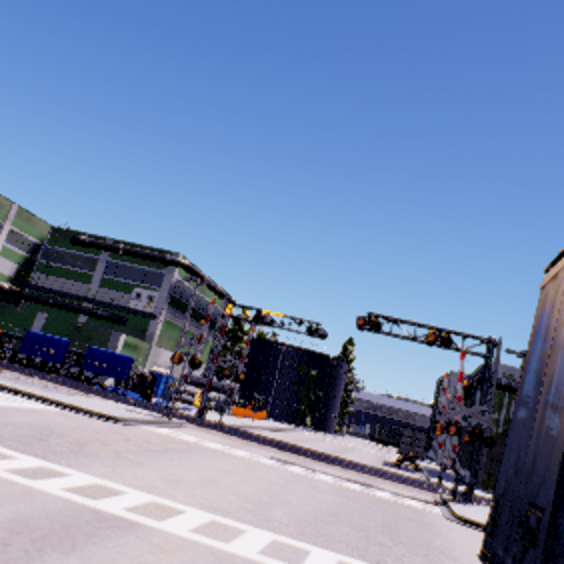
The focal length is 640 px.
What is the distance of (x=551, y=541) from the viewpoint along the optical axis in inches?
160

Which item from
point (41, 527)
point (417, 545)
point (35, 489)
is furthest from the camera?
point (417, 545)

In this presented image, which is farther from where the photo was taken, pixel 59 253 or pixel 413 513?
pixel 59 253

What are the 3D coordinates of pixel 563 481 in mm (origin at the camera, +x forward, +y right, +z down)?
(4119, 1712, 1181)

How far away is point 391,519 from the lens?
2301cm

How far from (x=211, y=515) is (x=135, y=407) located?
2784 cm

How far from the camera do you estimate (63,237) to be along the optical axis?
239ft

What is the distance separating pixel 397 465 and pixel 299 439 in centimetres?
970

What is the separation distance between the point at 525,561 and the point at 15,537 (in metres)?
7.63

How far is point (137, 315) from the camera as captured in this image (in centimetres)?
6897

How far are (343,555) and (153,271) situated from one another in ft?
190

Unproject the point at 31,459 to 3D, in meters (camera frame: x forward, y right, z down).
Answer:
(15.99, -6.01, 4.10)

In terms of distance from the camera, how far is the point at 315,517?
62.1 feet

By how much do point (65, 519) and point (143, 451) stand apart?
476 inches

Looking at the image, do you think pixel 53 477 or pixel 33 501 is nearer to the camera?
pixel 33 501

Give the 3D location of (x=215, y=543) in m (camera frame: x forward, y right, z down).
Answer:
(12.60, -1.25, 4.71)

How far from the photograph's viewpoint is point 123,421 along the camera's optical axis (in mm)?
31354

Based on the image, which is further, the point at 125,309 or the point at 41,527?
the point at 125,309

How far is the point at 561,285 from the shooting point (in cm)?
573

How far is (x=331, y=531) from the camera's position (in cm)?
1734

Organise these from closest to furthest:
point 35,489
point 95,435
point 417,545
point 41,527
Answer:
point 41,527, point 35,489, point 417,545, point 95,435

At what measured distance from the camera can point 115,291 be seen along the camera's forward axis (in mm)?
70249

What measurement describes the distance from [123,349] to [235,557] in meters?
52.0
